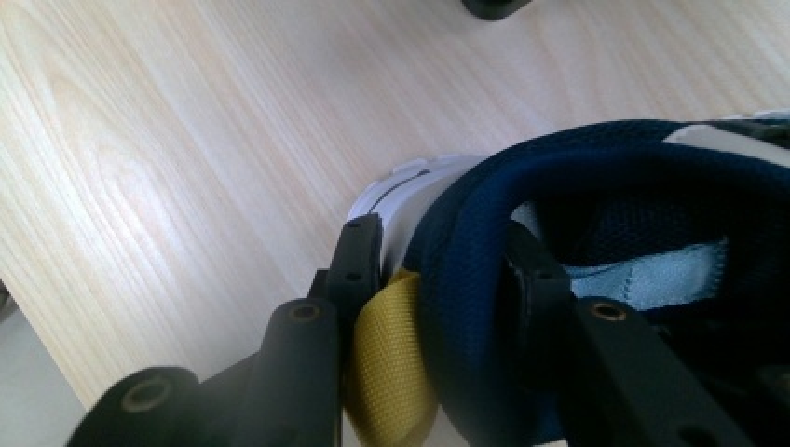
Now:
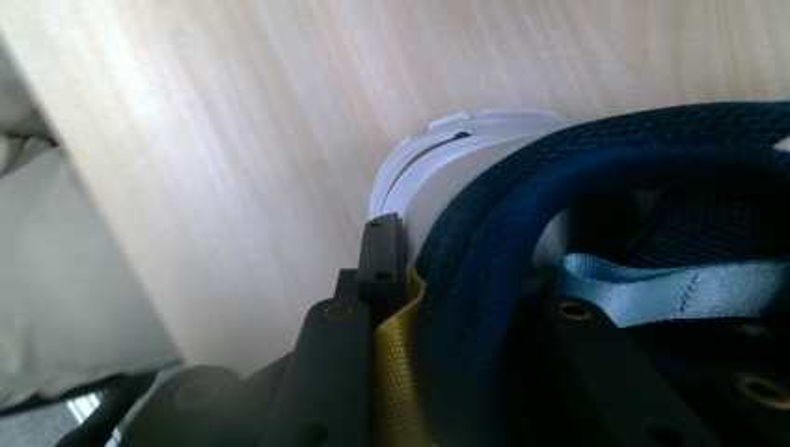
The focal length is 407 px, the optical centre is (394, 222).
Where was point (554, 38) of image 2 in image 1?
[478, 110]
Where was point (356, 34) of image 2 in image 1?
[289, 142]
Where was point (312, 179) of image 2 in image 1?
[268, 289]
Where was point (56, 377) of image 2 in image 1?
out of view
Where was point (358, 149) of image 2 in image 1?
[309, 251]
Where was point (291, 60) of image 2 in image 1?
[231, 177]
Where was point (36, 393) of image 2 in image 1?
out of view
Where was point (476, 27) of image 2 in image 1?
[401, 114]
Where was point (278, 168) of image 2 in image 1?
[232, 284]
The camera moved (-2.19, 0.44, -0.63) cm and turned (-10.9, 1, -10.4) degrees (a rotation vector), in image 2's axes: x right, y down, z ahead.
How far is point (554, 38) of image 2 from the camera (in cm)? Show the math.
Match in image 1: (478, 110)
Lens distortion: small
Without the rotation = (478, 110) rotated by (10.9, -1, 10.4) degrees = (504, 40)
Shift in x = 504 - 554 = -50 px
Pixels from centre = 504 - 394 = 110 px
Depth = (focal length · move right - pixels from centre · move ahead) / shift = (407 · (-2.19) - 110 · (-0.63)) / (-50) = (-891.33 - (-69.3)) / (-50) = -822.03 / (-50) = 16.4 cm
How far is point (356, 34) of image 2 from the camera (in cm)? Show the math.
Match in image 1: (289, 142)
Lens distortion: small
Without the rotation = (289, 142) rotated by (10.9, -1, 10.4) degrees = (299, 37)
Shift in x = 299 - 356 = -57 px
Pixels from centre = 299 - 394 = -95 px
Depth = (focal length · move right - pixels from centre · move ahead) / shift = (407 · (-2.19) - (-95) · (-0.63)) / (-57) = (-891.33 - 59.85) / (-57) = -951.18 / (-57) = 16.7 cm
